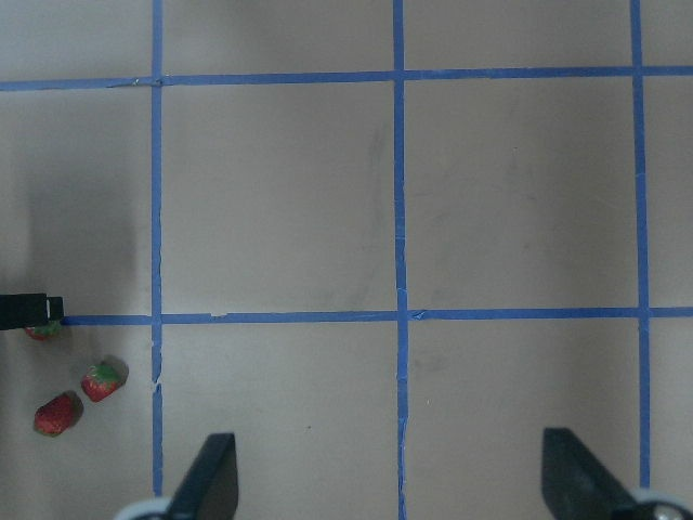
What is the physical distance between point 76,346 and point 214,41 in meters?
0.332

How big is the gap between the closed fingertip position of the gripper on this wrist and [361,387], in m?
0.341

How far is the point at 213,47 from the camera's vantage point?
0.498 metres

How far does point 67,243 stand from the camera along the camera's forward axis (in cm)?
49.9

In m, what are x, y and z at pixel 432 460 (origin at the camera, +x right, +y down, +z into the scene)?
(0.083, 0.196, 0.494)

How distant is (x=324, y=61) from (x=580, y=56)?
0.827ft

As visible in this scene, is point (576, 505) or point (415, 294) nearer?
point (576, 505)

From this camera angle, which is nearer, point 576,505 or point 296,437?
point 576,505

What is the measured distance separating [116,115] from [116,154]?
0.039 meters

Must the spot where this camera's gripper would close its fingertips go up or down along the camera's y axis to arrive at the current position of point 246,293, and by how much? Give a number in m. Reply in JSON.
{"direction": "up", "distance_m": 0.027}

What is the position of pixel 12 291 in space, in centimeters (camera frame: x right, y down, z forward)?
(-33.5, 3.0, 50.0)

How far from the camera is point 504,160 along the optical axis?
0.493 m

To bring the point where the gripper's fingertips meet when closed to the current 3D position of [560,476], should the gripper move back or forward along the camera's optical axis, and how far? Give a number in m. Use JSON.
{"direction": "back", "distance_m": 0.027}

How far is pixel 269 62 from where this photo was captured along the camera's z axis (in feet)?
1.631

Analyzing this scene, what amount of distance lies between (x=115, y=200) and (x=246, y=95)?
0.547 feet

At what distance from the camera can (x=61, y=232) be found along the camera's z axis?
0.499m

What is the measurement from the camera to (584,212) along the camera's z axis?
492 millimetres

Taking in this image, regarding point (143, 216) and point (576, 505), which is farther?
point (143, 216)

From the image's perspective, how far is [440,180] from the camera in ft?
1.622

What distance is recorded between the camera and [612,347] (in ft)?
1.612

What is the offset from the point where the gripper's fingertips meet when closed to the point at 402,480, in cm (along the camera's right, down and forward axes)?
(4.1, 15.7, 33.4)

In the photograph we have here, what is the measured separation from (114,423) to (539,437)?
42.0 centimetres

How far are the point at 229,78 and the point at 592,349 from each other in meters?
0.447

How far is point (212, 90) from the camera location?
1.633 ft

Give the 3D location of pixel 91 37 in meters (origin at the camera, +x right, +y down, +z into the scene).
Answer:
(-0.256, -0.224, 0.500)
